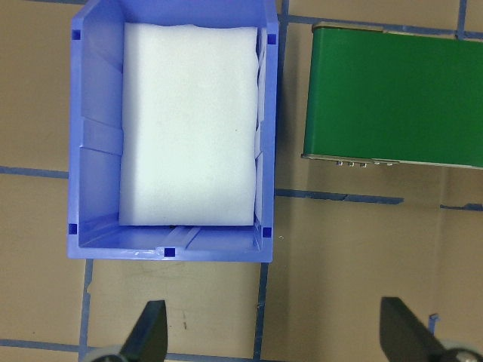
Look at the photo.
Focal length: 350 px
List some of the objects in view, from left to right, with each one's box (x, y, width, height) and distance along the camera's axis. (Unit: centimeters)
- blue plastic bin: [67, 0, 211, 262], 37.4 cm
- white foam sheet: [119, 23, 139, 202], 44.2 cm
- green metal box: [303, 24, 180, 143], 40.8 cm

